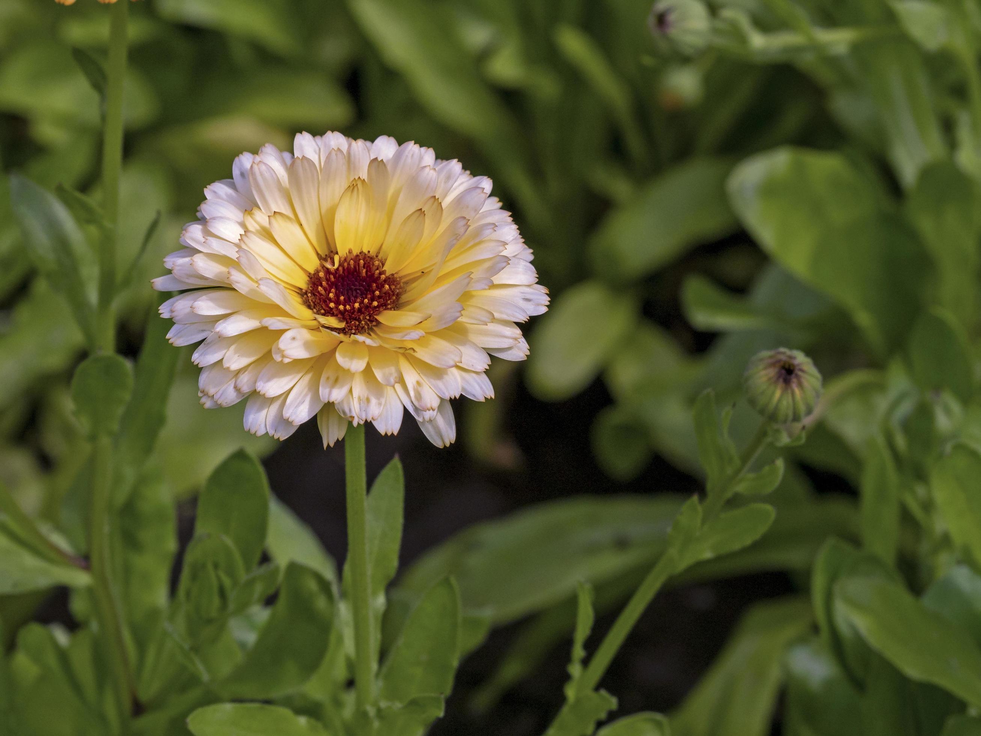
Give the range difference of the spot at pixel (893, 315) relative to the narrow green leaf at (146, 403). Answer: 107 mm
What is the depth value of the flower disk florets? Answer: 233 mm
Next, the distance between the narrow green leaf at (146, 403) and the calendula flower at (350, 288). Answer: 68 mm
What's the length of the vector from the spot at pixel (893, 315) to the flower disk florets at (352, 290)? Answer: 202 mm
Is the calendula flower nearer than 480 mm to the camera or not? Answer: Yes
